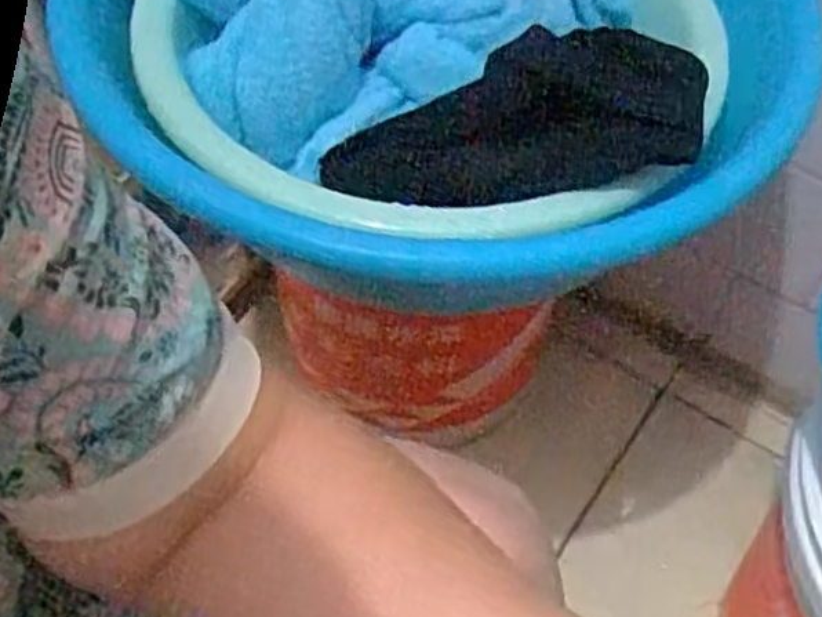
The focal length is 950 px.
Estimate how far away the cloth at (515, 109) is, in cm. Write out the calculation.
Edges: (319, 160), (707, 96)
Real size ≈ 22.0 cm
Size in the image = √((707 - 319)² + (160 - 96)²) = 393 px
Depth = focal length × real size / size in the image = 950 × 22.0 / 393 = 53.2 cm
